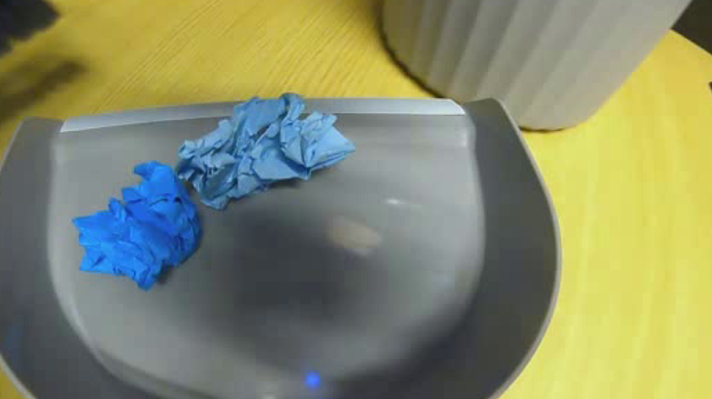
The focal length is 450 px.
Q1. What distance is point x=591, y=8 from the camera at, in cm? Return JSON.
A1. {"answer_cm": 15.6}

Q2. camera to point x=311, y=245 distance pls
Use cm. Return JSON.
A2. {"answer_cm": 16.5}

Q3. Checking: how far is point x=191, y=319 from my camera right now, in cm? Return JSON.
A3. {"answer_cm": 14.5}

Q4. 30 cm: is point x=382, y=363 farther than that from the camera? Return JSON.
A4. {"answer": false}

